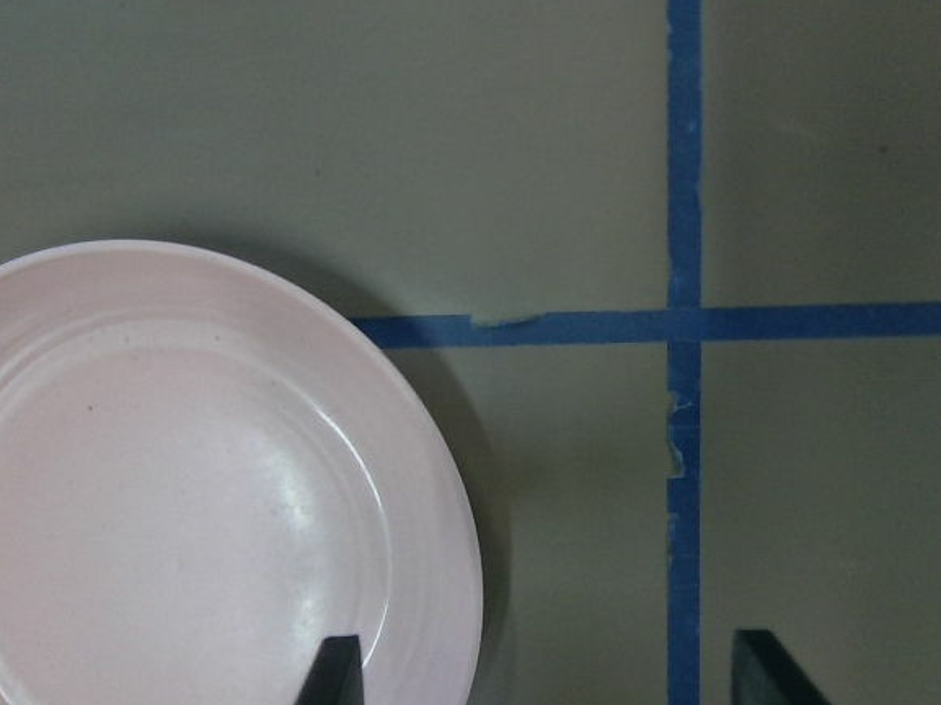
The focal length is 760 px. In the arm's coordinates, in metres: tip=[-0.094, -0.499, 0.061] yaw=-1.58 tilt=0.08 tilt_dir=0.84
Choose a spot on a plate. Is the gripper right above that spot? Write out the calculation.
Plate: pixel (207, 485)
Going straight down, the gripper lands at: (542, 560)
Error right in the image ~ -0.105 m
Error up in the image ~ 0.026 m
Image right, in the arm's axes = (cos(yaw), sin(yaw)) = (cos(-1.58), sin(-1.58)) = (-0.009, -1.000)
Image up, in the arm's axes = (-sin(yaw), cos(yaw)) = (1.000, -0.009)
Move = error right * image right + error up * image up = -0.105 * (-0.009, -1.000) + 0.026 * (1.000, -0.009) = (0.027, 0.105) m
Goal = tip + move = (-0.094, -0.499) + (0.027, 0.105) = (-0.067, -0.394) m
Distance to move = sqrt(0.027**2 + 0.105**2) = 0.108 m
Lined up (within 0.02 m)? 0.108 >= 0.02, so no
